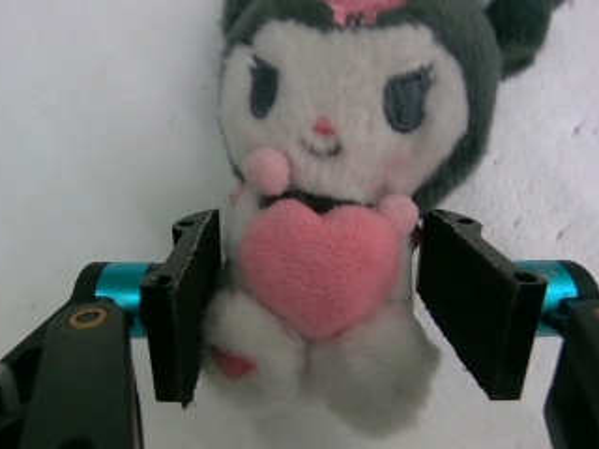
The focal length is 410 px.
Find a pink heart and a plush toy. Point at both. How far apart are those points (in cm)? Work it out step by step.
Pink heart: at (319, 260), depth ~ 6.8 cm
Plush toy: at (360, 81), depth ~ 8.3 cm
Offset across the image ~ 3.7 cm
Depth offset = 8.3 - 6.8 = 1.5 cm
Straight-line distance = sqrt(offset across the image**2 + depth offset**2) = sqrt(3.7**2 + 1.5**2) = 4.0 cm
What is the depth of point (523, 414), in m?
0.117
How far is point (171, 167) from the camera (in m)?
0.128
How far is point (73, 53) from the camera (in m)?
0.133
